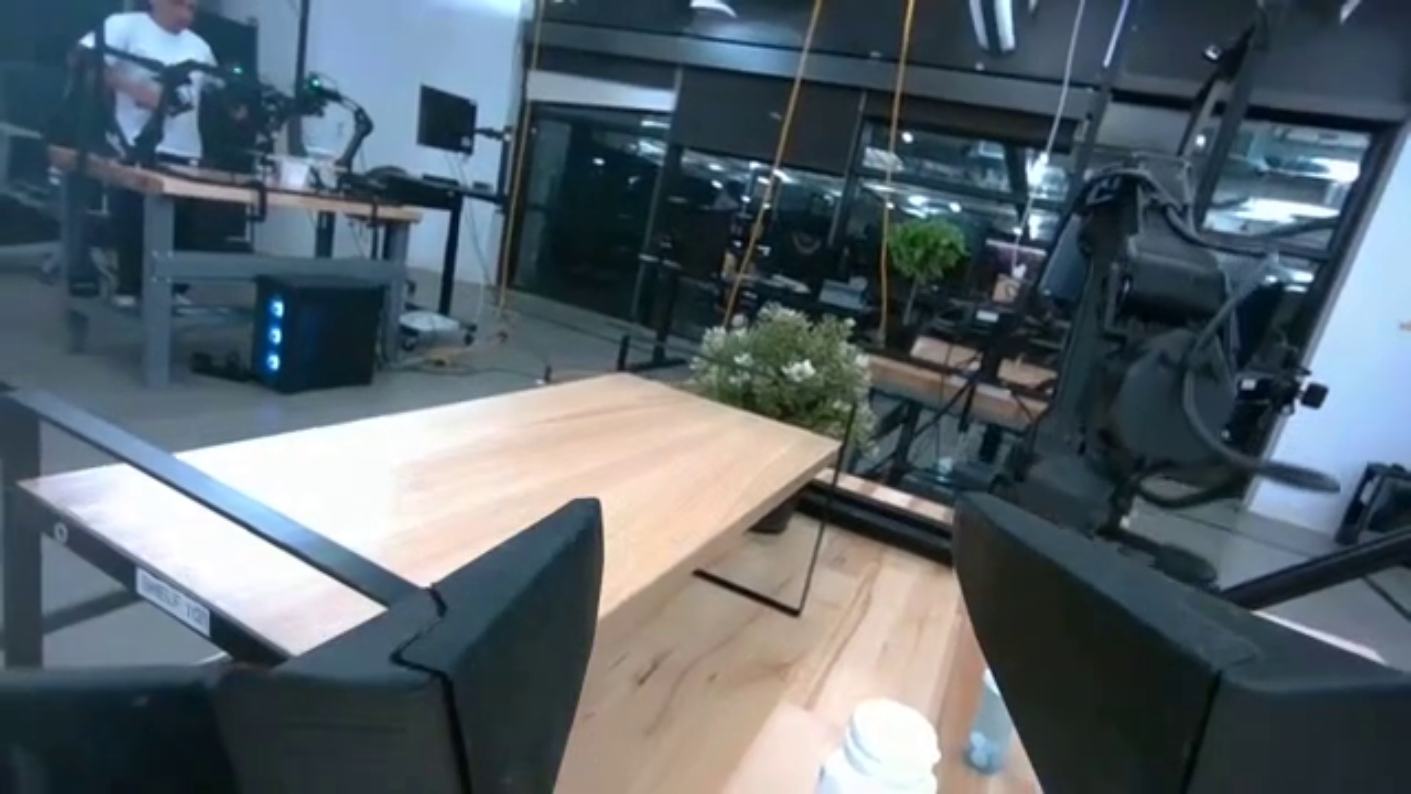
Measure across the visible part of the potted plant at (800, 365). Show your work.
Real span ≈ 16.5 cm
Edge pixels: (704, 335), (870, 388)
Span in pixels = √((870 - 704)² + (388 - 335)²) = 174 px
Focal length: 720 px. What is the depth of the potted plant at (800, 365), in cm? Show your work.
Depth = focal length · real span / span in pixels = 720 · 16.5 / 174 = 68.3 cm
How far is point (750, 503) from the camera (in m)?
0.38
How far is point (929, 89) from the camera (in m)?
4.14
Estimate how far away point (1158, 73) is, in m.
3.91
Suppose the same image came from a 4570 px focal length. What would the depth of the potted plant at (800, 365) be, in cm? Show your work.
Depth = focal length · real span / span in pixels = 4570 · 16.5 / 174 = 433.4 cm
